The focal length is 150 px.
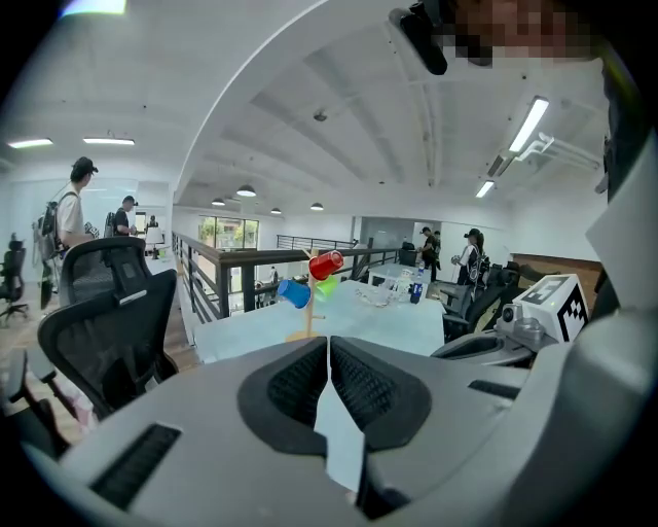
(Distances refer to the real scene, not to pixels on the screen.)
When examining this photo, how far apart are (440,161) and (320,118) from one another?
331.3cm

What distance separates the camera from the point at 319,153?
158.81 inches

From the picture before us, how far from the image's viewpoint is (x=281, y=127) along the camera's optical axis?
115.05 inches

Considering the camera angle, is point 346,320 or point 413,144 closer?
point 346,320

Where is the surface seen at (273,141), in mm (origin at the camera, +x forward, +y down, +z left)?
(3414, -3108, 1417)

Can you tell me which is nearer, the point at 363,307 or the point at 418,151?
the point at 363,307

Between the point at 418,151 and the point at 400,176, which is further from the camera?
the point at 400,176

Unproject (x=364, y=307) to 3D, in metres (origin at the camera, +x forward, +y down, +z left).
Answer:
(0.884, 0.279, -0.214)

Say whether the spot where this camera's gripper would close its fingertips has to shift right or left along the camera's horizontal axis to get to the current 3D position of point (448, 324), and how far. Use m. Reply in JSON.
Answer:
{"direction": "right", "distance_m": 1.080}

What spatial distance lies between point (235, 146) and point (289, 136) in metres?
1.46

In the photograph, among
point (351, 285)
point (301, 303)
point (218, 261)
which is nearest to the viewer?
point (301, 303)

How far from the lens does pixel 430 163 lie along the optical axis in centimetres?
343.3

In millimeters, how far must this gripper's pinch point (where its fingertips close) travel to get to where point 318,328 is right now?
572

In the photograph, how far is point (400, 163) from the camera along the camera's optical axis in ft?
12.75

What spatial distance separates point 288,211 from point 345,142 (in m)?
4.12

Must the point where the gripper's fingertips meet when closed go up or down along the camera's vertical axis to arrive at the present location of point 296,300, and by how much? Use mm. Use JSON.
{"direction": "down", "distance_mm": 59}

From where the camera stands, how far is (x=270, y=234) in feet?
21.46

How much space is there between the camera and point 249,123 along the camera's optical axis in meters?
2.62

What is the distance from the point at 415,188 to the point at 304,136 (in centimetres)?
407.0

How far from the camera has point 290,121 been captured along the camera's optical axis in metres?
2.77

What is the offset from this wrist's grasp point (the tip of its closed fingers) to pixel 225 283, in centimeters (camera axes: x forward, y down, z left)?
(60.5, 6.9, 53.2)

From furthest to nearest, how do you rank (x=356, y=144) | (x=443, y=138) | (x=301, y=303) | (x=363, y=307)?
(x=356, y=144) > (x=443, y=138) > (x=363, y=307) > (x=301, y=303)

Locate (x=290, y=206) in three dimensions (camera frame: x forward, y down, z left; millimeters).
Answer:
(6770, -2420, 1699)

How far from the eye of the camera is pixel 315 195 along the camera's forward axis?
656.9cm

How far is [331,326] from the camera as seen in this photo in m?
0.66

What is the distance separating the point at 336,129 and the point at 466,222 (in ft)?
16.01

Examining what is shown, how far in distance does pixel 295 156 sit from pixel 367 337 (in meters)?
5.09
